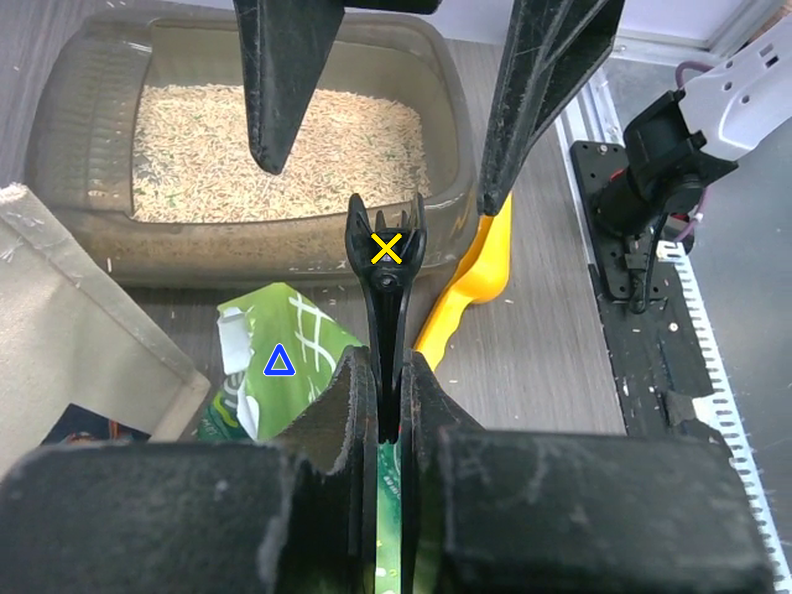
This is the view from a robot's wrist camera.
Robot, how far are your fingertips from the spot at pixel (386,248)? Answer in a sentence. It measures 1.4 inches.
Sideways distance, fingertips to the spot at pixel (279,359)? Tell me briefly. For the spot at pixel (279,359): 2.0 inches to the left.
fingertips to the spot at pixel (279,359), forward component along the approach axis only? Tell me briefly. 1.7 inches along the approach axis.
